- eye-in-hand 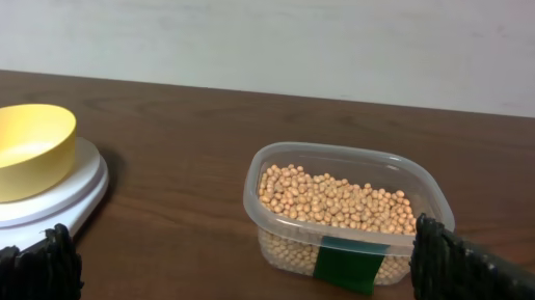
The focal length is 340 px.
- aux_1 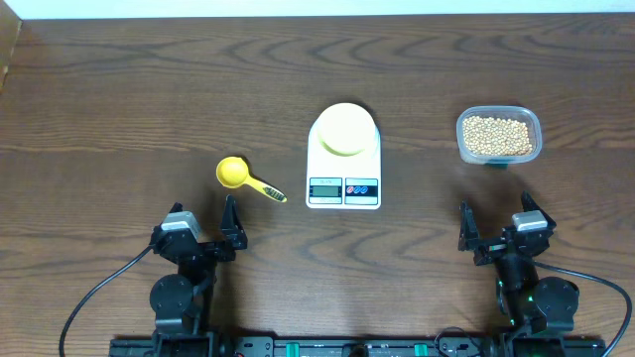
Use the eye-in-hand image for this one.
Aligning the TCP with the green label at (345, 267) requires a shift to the right.
